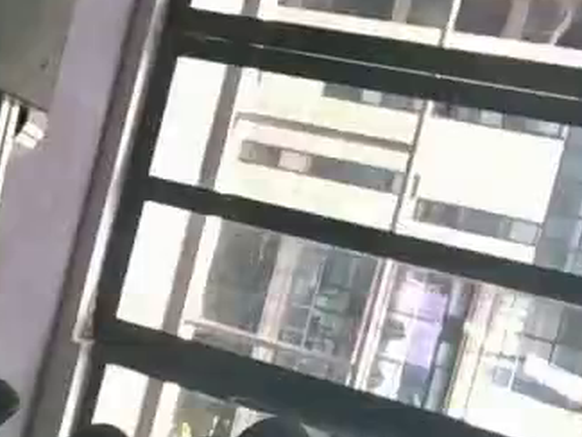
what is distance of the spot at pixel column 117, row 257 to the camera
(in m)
2.358m.
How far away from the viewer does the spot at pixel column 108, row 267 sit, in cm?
235.2cm.
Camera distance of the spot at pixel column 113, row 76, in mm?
2155mm.
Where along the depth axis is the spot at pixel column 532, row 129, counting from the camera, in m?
2.293m.
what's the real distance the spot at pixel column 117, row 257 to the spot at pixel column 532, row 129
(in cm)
121.8cm.
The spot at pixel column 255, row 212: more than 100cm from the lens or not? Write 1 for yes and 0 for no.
1
